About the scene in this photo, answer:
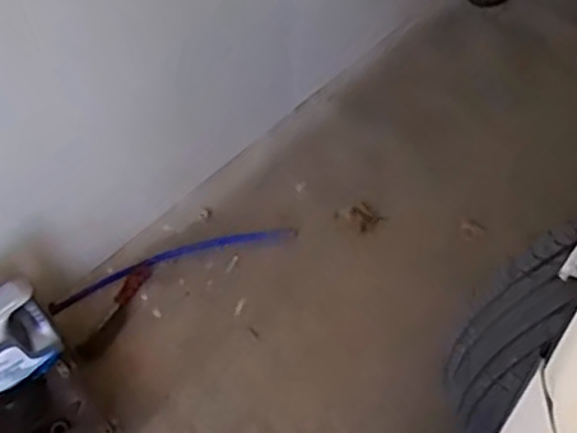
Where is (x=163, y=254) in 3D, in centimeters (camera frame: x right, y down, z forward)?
(-29.6, 8.9, 172.3)

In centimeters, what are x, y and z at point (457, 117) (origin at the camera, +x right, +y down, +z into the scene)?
(48.2, -28.1, 215.7)

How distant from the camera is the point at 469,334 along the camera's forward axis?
3.533ft

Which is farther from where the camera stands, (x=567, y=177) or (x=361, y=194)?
(x=567, y=177)

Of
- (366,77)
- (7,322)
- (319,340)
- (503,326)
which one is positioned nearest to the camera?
(503,326)

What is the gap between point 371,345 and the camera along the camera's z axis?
1.522 metres

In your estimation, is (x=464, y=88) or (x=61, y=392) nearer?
(x=61, y=392)

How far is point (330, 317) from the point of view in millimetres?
1575

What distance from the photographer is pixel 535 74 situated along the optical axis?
7.864ft

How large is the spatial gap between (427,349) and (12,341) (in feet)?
2.662

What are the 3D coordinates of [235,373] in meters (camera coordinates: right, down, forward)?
(-0.114, 0.332, 1.542)

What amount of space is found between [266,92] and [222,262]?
0.541 meters

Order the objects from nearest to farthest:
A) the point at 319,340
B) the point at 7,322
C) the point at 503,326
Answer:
the point at 503,326 < the point at 7,322 < the point at 319,340

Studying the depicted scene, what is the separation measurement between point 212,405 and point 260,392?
10.3 cm

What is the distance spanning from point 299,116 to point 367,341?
2.223ft

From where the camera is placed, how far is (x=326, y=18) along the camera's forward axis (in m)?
2.035

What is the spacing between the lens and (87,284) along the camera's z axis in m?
1.666

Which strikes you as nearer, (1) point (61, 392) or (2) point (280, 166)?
(1) point (61, 392)

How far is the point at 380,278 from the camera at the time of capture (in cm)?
162.9

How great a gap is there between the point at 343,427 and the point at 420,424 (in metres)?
0.150

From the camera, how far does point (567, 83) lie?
236.9 cm

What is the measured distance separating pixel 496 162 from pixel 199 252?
36.70 inches

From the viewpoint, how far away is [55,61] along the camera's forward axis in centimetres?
131.6
